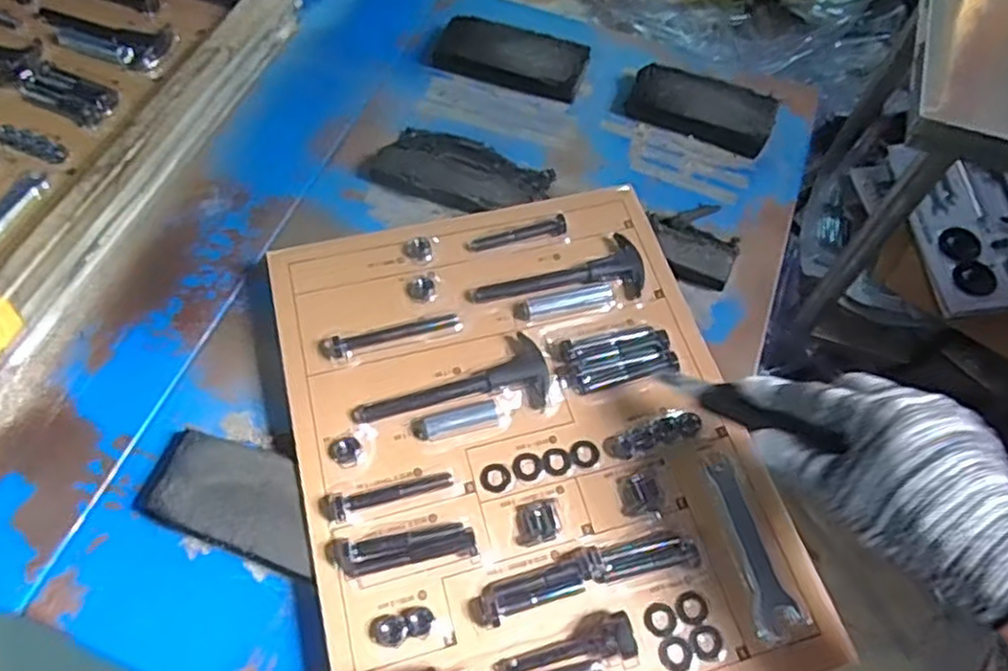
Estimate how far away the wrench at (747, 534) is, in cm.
45.0
